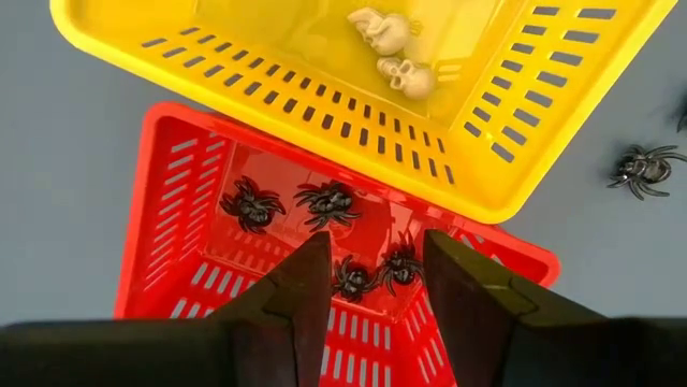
> Straight-line distance, the yellow basket at [321, 74] to the loose black spider at [642, 170]?
0.158 m.
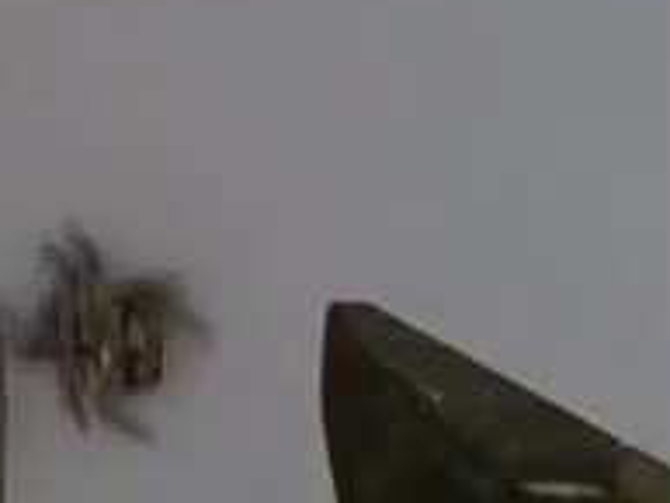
> Straight-line distance, the spot at [8, 150] to the dark spider trinket at [109, 334]?
0.034 m.
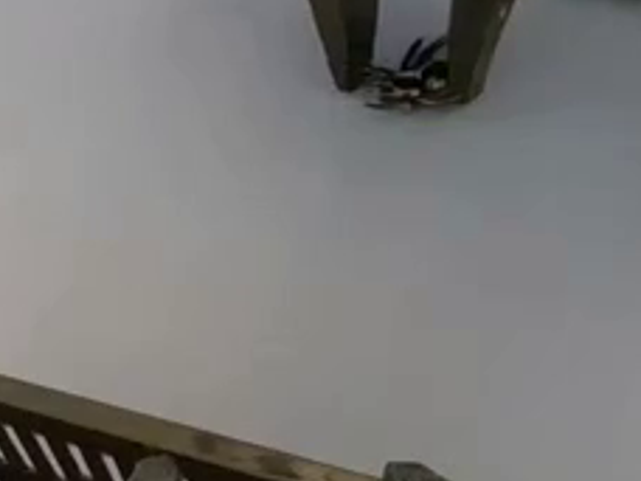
> Straight-line distance, the spot at [111, 130] to the spot at [425, 23]?
0.092 m.
